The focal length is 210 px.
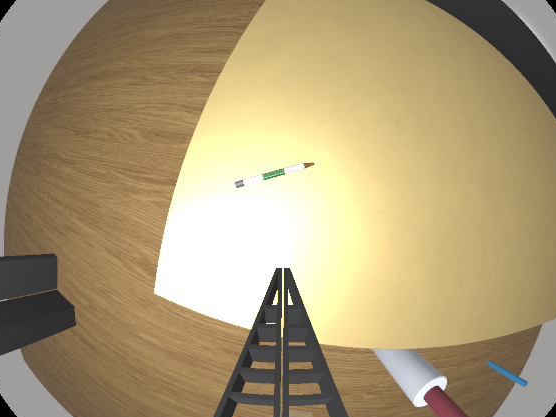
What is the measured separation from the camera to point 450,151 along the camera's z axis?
293 millimetres

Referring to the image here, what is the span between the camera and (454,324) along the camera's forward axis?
26.2cm

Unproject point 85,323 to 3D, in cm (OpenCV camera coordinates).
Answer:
(-176.6, 105.0, 112.6)

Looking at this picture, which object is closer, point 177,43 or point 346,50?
point 346,50

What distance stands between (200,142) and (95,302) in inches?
72.80

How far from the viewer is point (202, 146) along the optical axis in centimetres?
30.4

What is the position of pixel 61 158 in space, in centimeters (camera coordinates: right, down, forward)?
(-222.1, -50.8, 127.8)

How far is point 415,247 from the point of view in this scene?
11.05 inches

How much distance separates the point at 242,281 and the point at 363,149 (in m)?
0.27

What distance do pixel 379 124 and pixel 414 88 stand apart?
0.14m

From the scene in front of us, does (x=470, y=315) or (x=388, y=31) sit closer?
(x=470, y=315)

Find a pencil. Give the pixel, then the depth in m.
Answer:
[273,174], 0.287 m

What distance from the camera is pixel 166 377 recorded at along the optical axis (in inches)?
42.54

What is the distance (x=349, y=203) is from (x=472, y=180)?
0.29 metres

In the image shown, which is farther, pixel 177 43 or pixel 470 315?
pixel 177 43

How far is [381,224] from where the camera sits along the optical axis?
28.6 cm

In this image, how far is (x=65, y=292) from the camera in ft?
3.79

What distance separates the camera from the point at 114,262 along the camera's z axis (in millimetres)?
1170
